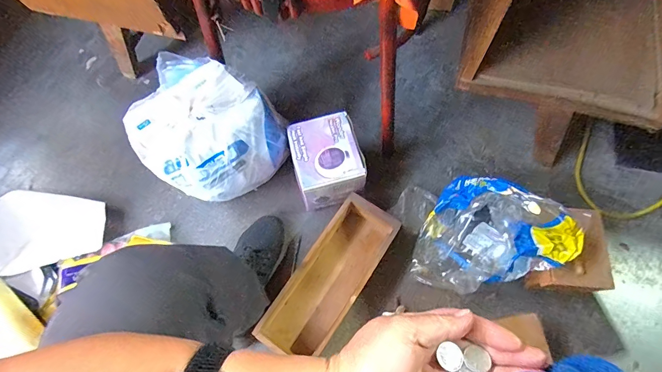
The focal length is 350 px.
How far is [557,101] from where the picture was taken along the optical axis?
0.612 m

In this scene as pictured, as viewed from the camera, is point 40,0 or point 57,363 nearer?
point 57,363

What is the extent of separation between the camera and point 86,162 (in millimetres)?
809

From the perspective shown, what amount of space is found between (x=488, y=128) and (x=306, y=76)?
450 mm

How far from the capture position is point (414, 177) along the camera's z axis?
757 millimetres

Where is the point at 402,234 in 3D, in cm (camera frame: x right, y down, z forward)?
(14.1, 9.6, 69.7)

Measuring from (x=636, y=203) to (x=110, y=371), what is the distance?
902 millimetres

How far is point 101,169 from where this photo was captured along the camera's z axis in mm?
799

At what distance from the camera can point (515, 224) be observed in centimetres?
57.3

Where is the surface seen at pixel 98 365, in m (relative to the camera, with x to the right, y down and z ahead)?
(-0.134, 0.103, 0.202)

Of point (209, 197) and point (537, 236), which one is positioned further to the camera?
point (209, 197)

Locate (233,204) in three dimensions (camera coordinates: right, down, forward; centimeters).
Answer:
(-20.6, 3.9, 74.4)

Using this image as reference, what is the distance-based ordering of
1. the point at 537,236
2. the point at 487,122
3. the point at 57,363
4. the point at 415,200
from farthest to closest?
the point at 487,122, the point at 415,200, the point at 537,236, the point at 57,363

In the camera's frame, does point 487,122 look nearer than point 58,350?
No

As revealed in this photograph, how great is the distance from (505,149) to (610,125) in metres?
0.225

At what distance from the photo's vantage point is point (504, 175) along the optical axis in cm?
76.5

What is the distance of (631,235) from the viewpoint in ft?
2.286

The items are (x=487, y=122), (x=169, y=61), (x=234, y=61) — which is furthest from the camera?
(x=234, y=61)

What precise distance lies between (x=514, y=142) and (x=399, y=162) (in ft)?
0.866

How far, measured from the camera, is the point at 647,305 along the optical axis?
657 mm

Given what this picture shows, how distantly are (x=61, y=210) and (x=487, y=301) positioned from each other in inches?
34.27

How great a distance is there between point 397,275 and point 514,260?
0.684ft

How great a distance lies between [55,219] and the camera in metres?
0.713
